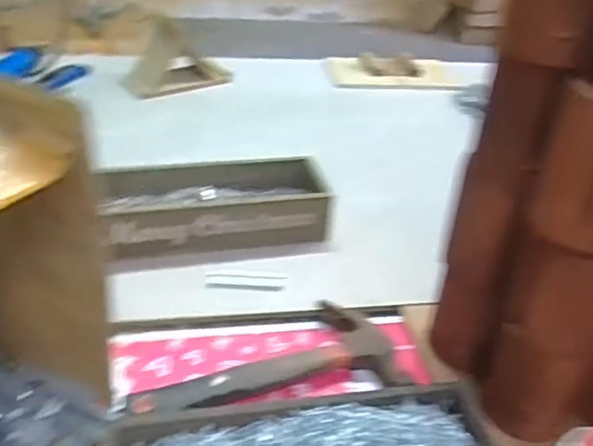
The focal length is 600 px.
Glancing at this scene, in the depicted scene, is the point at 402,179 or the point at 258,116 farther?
the point at 258,116

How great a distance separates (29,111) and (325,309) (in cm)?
35.5

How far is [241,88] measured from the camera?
3.670 feet

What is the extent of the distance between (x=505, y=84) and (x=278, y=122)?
609mm

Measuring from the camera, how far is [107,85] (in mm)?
1065

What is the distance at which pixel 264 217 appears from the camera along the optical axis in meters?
0.696

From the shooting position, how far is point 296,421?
451 millimetres

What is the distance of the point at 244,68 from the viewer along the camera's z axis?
119.1 cm

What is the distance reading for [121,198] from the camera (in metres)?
0.709

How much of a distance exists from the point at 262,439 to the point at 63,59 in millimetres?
908

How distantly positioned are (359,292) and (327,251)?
0.279ft

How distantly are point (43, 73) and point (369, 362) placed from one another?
839mm

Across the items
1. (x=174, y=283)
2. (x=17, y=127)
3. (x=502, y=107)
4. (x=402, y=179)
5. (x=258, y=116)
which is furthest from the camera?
(x=258, y=116)

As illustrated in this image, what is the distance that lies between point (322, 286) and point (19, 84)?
38.9 cm

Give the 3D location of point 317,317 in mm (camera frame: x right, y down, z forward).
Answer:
(22, 97, 619)

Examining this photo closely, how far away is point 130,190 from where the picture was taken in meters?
0.720

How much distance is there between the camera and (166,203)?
0.723 meters

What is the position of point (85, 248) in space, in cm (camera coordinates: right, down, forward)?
(-15.1, 1.8, 43.1)

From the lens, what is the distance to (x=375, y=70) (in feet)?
3.976

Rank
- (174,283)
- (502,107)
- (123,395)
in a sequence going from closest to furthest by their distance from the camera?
(502,107)
(123,395)
(174,283)

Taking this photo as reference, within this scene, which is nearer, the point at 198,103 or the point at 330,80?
the point at 198,103

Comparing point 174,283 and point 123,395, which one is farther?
point 174,283

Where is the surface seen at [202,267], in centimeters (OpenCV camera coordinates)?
(-10.4, 5.0, 66.8)
